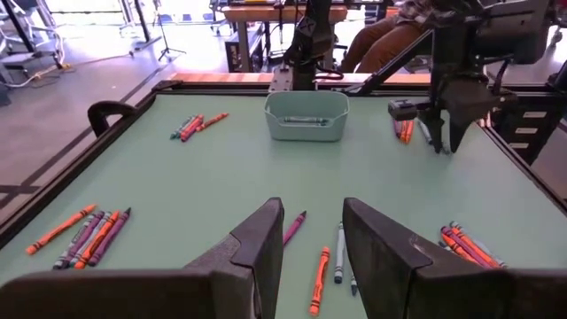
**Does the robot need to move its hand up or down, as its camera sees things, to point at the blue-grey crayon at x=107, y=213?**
Down.

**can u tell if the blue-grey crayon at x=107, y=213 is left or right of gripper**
Left.

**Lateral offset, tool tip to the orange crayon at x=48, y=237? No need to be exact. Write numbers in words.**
Left thirty-one centimetres.

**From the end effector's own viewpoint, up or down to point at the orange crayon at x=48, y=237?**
Down.

